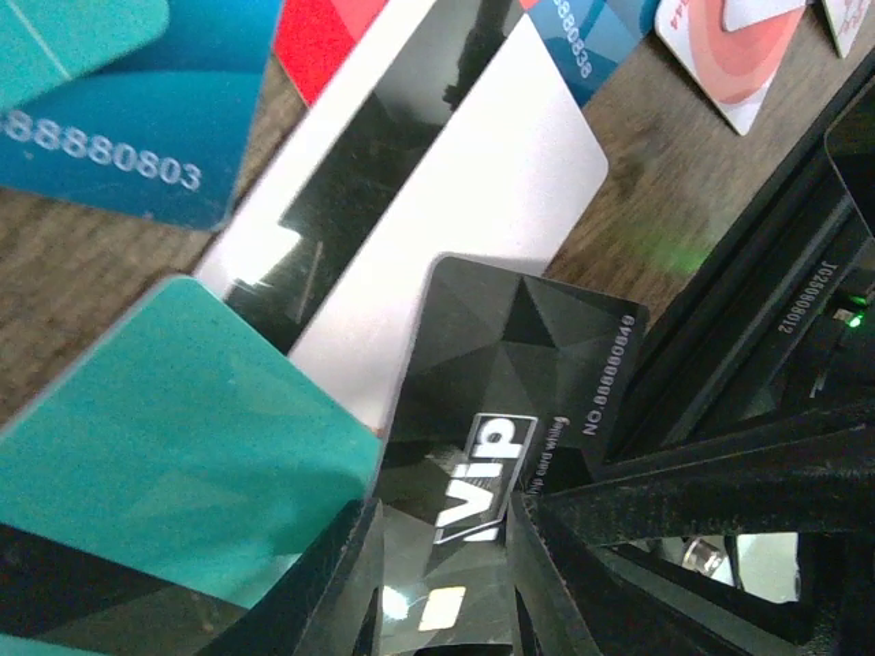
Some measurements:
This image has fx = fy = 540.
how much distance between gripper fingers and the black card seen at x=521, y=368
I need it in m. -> 0.033 m.
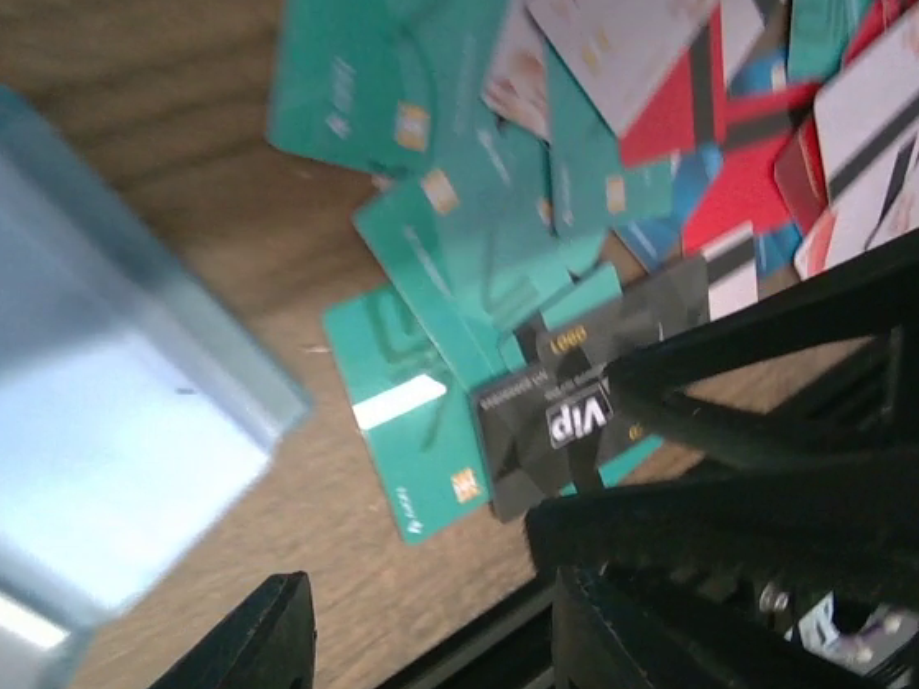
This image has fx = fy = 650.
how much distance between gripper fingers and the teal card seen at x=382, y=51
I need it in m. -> 0.143 m.
